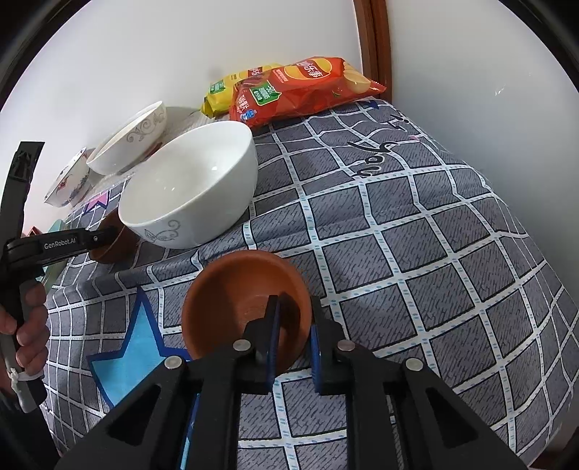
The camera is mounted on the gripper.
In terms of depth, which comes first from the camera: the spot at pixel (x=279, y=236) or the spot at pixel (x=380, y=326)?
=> the spot at pixel (x=380, y=326)
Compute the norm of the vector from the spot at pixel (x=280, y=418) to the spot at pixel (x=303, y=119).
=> 30.1 cm
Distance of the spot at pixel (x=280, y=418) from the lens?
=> 9.4 cm
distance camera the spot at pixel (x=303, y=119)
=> 25.2 cm
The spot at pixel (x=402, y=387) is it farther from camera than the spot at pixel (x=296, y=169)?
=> no
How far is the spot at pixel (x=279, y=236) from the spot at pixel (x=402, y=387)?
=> 12.1 cm
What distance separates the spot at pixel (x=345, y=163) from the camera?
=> 18.5 cm
